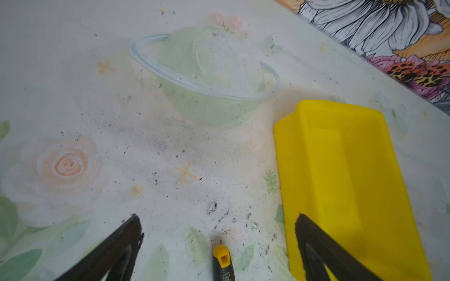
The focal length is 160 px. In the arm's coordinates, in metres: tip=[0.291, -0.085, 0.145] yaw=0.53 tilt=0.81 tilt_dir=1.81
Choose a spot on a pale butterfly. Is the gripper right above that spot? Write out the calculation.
Pale butterfly: pixel (275, 48)
Spot straight below the gripper: (190, 205)
Offset right in the image ≈ 0.171 m
Offset up in the image ≈ 0.295 m
Image right, in the arm's axes = (cos(yaw), sin(yaw)) = (cos(0.53), sin(0.53)) = (0.863, 0.506)
Image up, in the arm's axes = (-sin(yaw), cos(yaw)) = (-0.506, 0.863)
Move = offset right · image right + offset up · image up = 0.171 · (0.863, 0.506) + 0.295 · (-0.506, 0.863) = (-0.002, 0.341) m
Target = tip + move = (0.291, -0.085) + (-0.002, 0.341) = (0.289, 0.256) m
Length of the move = √((-0.002)² + 0.341²) = 0.341 m
Lined up (within 0.02 m)? 0.341 ≥ 0.02, so no
